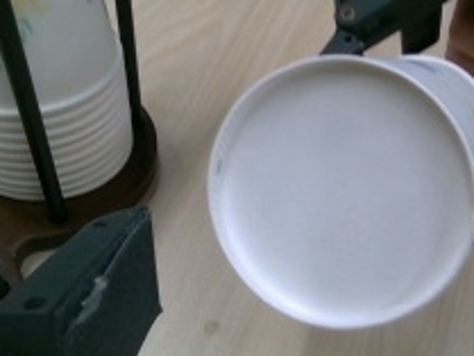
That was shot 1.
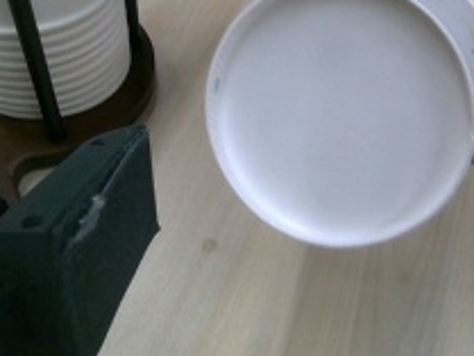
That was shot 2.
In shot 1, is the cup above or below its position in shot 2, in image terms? below
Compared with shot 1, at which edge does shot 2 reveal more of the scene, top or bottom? bottom
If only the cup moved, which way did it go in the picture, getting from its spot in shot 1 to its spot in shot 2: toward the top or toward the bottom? toward the top
